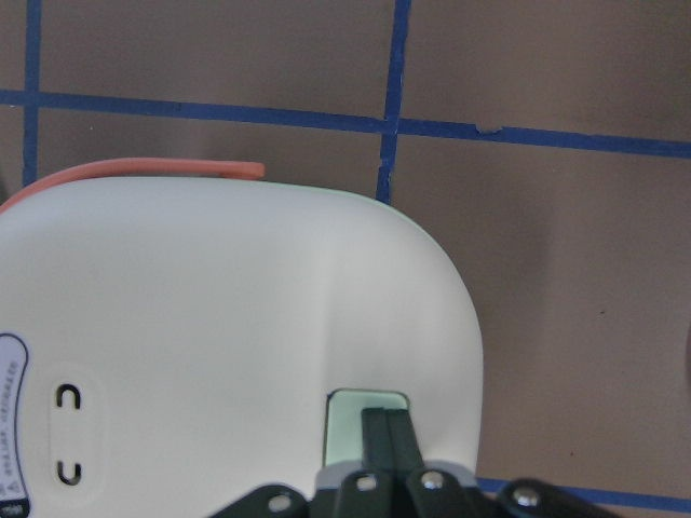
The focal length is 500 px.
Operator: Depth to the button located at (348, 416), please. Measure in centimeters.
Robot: I'd estimate 16.4 cm.
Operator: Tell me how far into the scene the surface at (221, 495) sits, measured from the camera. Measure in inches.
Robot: The surface at (221, 495) sits about 6.7 in away.
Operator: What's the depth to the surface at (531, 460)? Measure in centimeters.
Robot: That's 34.8 cm.
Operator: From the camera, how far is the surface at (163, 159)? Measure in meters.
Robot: About 0.334 m.
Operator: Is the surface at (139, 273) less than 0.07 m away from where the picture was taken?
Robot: No.
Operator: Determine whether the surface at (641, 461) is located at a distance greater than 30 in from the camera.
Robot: No.
